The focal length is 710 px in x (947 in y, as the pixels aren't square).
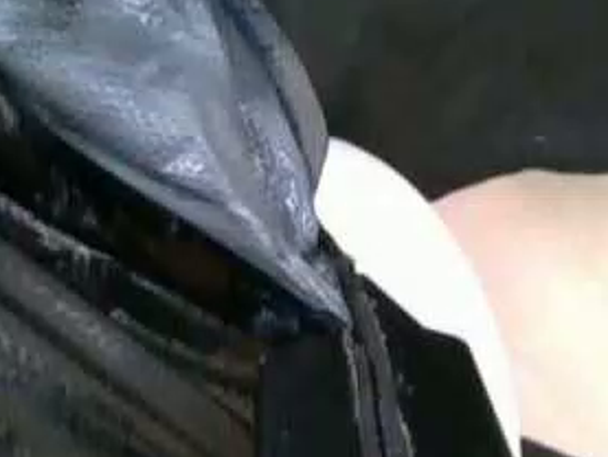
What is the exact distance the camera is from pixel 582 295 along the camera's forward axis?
1.599 ft

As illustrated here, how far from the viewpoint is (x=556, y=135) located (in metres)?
0.356

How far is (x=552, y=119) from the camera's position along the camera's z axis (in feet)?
1.152

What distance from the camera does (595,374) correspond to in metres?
0.524

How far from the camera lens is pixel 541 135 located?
357 mm

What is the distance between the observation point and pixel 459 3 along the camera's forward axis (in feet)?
1.050

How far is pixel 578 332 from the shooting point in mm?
509

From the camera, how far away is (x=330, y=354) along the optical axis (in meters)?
0.121
